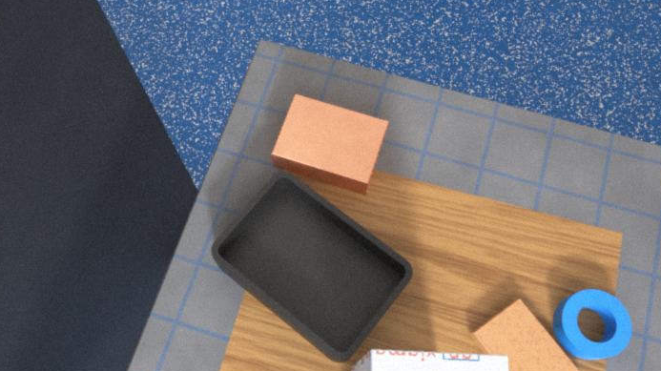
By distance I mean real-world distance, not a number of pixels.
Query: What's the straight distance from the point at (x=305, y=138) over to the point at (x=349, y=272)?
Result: 125 millimetres.
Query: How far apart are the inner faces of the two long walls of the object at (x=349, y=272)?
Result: 89 millimetres.
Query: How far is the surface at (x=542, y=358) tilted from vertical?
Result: 90°.
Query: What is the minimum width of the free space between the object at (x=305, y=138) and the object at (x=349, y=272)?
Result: 14 millimetres.
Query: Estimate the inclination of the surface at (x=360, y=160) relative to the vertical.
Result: 90°.
